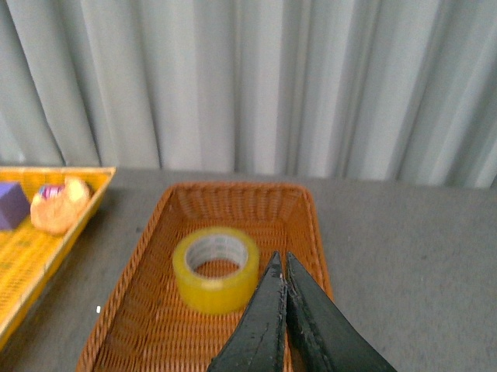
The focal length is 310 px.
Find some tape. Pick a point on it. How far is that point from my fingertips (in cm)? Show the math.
Where the fingertips would meet: pixel (273, 258), depth ≈ 10.0 cm
Tape: pixel (223, 294), depth ≈ 36.0 cm
Forward = object depth − fingertip depth = 36.0 − 10.0 = 26.0 cm
Right of the fingertips ≈ -3.8 cm
Down from the fingertips ≈ 10.1 cm
Total distance = √(forward² + right² + down²) = √(26.0² + (-3.8)² + 10.1²) = 28.2 cm
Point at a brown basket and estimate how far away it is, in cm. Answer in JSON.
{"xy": [145, 331], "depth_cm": 36.0}
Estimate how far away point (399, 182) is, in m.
0.696
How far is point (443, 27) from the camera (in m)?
0.547
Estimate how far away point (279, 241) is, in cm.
50.1
